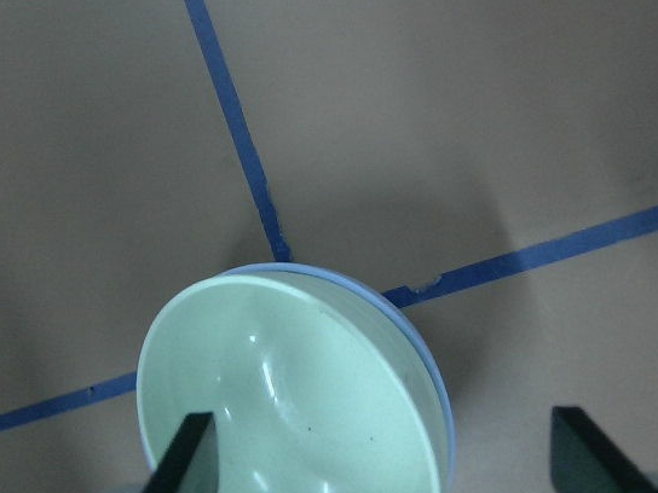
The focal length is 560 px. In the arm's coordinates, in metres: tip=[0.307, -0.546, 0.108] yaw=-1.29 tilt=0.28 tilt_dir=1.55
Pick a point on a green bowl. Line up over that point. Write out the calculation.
Green bowl: pixel (295, 402)
Where the gripper would land: (400, 385)
Gap right in the picture ≈ -0.063 m
Gap up in the picture ≈ -0.034 m
Picture right, in the arm's axes = (cos(yaw), sin(yaw)) = (cos(-1.29), sin(-1.29)) = (0.277, -0.961)
Picture up, in the arm's axes = (-sin(yaw), cos(yaw)) = (0.961, 0.277)
Move = gap right × picture right + gap up × picture up = -0.063 × (0.277, -0.961) + (-0.034) × (0.961, 0.277) = (-0.050, 0.051) m
Target = tip + move = (0.307, -0.546) + (-0.050, 0.051) = (0.257, -0.495) m
Length of the move = √((-0.050)² + 0.051²) = 0.071 m
Lined up to begin with (within 0.02 m)? 0.071 ≥ 0.02, so no
